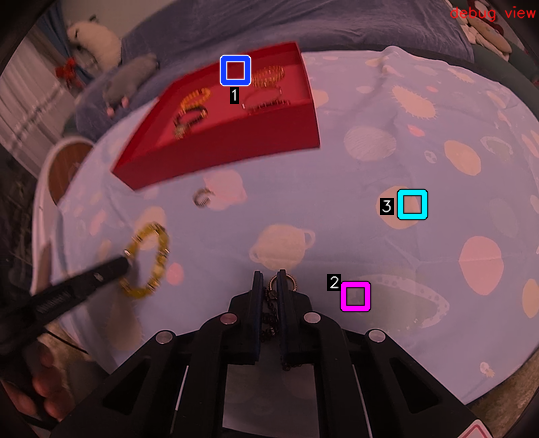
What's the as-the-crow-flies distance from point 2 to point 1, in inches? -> 15.0 in.
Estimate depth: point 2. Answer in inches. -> 4.5 in.
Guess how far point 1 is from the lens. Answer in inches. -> 11.4 in.
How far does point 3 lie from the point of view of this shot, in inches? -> 4.9 in.
